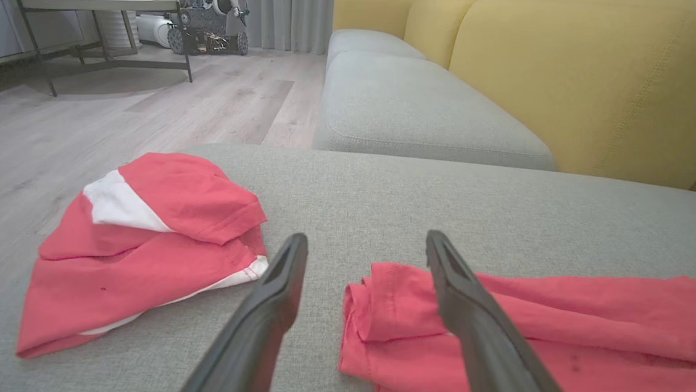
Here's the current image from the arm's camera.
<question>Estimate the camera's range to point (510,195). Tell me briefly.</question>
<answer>379 mm or so.</answer>
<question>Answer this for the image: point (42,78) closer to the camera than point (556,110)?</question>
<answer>no</answer>
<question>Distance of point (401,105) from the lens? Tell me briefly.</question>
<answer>736 mm from the camera.</answer>
